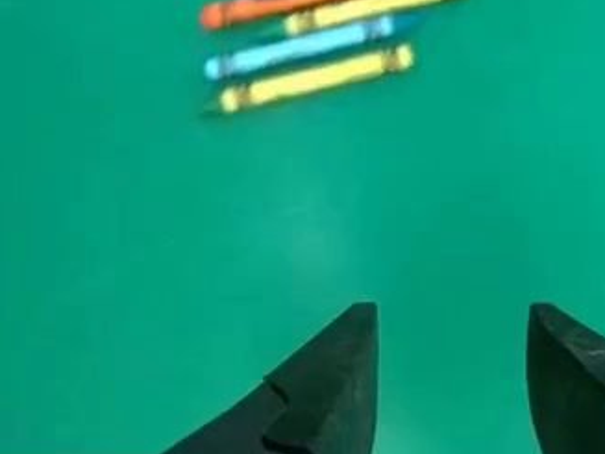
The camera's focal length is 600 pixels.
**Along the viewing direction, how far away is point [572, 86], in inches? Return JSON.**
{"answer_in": 9.2}

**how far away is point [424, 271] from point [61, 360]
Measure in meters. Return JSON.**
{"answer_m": 0.148}

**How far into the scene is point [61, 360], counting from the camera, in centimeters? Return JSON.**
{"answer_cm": 25.7}

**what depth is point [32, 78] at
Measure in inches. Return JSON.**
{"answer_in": 10.6}

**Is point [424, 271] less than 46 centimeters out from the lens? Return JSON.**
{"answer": true}

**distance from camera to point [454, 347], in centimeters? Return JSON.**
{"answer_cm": 23.2}

